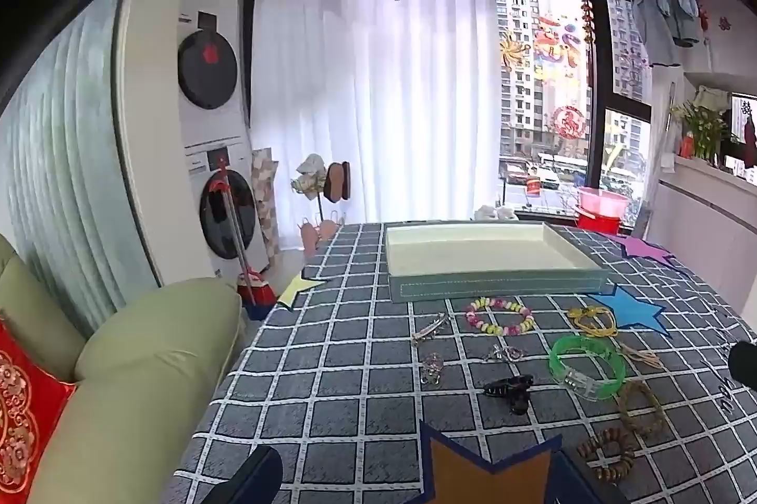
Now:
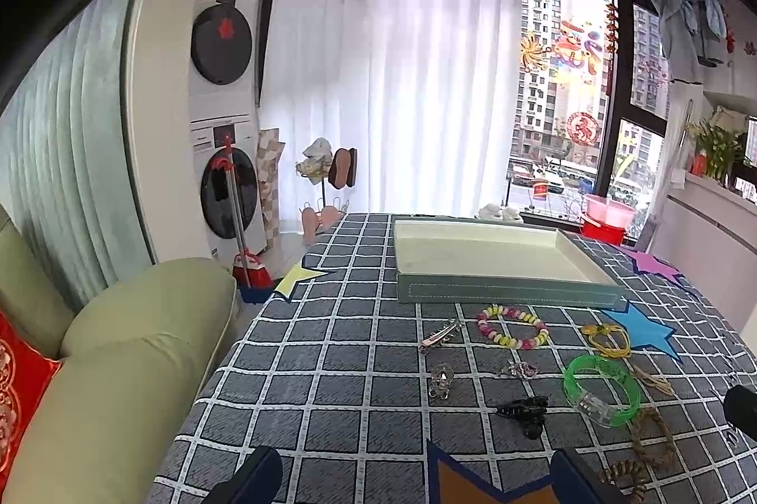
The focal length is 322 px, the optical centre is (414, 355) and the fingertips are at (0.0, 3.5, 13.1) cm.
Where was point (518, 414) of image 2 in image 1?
[504, 393]
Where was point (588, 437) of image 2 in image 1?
[575, 411]
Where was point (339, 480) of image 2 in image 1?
[341, 460]
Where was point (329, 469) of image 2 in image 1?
[331, 451]
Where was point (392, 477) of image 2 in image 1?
[389, 455]
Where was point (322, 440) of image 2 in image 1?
[325, 427]
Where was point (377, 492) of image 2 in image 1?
[375, 469]
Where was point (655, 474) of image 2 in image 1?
[644, 441]
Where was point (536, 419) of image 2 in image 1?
[521, 395]
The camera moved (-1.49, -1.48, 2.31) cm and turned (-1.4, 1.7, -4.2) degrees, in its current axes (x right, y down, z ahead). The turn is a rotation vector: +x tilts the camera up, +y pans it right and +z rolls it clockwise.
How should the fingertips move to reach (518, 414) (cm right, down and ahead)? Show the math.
Match in image 1: (504, 393)
Lens distortion: too large to triangulate
Estimated depth: about 22.4 cm
Right of the camera: about 7.6 cm
Down from the camera: about 4.3 cm
From the fingertips = (right, down, depth) - fingertips = (7.6, 4.3, 22.4) - (0.0, 3.5, 13.1) = (7.6, 0.8, 9.3) cm
If I closed now, would that point be between the fingertips? no
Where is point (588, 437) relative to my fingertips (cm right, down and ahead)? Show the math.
Match in image 1: (575, 411)
Lens distortion: too large to triangulate
Estimated depth: about 21.4 cm
Right of the camera: about 13.3 cm
Down from the camera: about 6.2 cm
From the fingertips = (right, down, depth) - fingertips = (13.3, 6.2, 21.4) - (0.0, 3.5, 13.1) = (13.3, 2.7, 8.3) cm
If I closed now, would that point be between the fingertips? no
